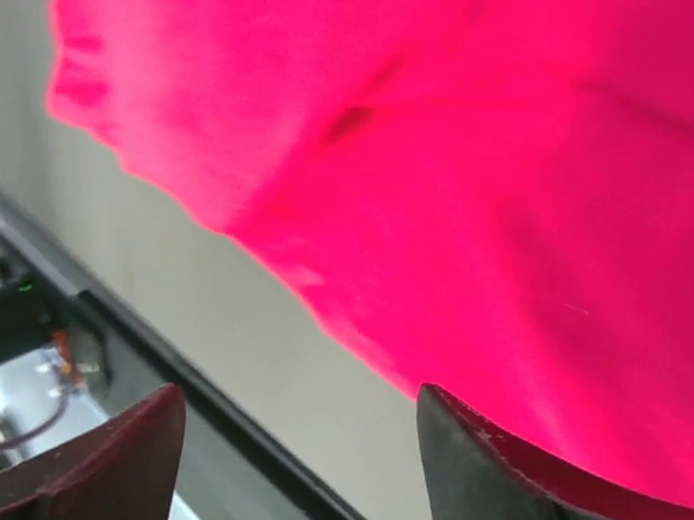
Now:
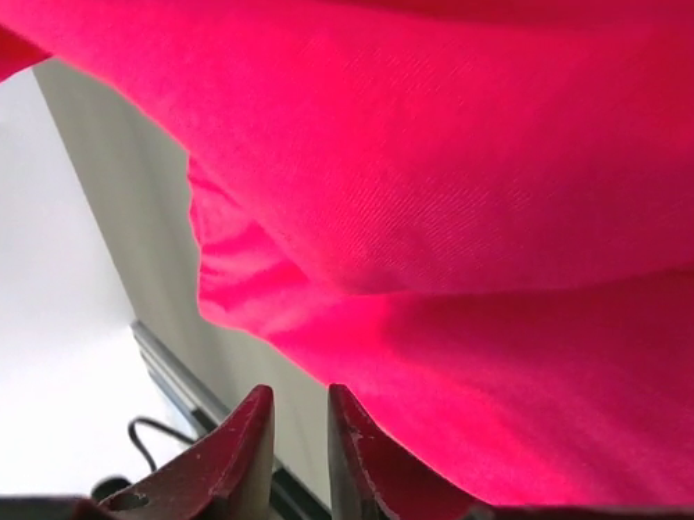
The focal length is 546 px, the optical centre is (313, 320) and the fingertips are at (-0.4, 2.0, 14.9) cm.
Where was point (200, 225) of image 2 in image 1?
[69, 16]
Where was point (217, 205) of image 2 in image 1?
out of view
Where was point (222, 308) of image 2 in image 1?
[77, 105]
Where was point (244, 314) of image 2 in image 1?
[99, 112]
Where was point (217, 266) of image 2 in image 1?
[82, 62]
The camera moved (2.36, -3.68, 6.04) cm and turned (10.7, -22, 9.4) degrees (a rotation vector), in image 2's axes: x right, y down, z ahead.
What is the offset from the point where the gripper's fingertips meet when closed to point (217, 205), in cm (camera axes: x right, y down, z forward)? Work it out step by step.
Match in image 1: out of view, so can't triangulate
Estimated depth ≈ 21.8 cm
Right of the camera = (x - centre x) * depth / focal length = (217 - 313) * 21.8 / 546 = -3.8 cm
Down from the camera = (y - centre y) * depth / focal length = (205 - 320) * 21.8 / 546 = -4.6 cm
Offset = (right, down, depth) - fingertips = (-3.8, -4.6, 21.8) - (-0.4, 2.0, 14.9) = (-3.4, -6.6, 6.9) cm
If I closed now, would that point be between the fingertips? no
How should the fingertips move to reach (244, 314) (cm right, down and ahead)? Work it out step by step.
Match in image 1: (99, 112)
Lens distortion: small
Without the rotation = (99, 112) rotated by (-10.7, 22, -9.4) degrees = (304, 250)
Parallax in y = 250 - 314 = -64 px
Pixels from centre = 250 - 320 = -70 px
Depth = (focal length * move down - pixels from centre * move ahead) / parallax = (546 * (-3.68) - (-70) * 6.04) / (-64) = (-2009.28 - (-422.8)) / (-64) = -1586.48 / (-64) = 24.8 cm
Right of the camera = (x - centre x) * depth / focal length = (244 - 313) * 24.8 / 546 = -3.1 cm
Down from the camera = (y - centre y) * depth / focal length = (314 - 320) * 24.8 / 546 = -0.3 cm
Offset = (right, down, depth) - fingertips = (-3.1, -0.3, 24.8) - (-0.4, 2.0, 14.9) = (-2.7, -2.3, 9.9) cm
If I closed now, would that point be between the fingertips? no
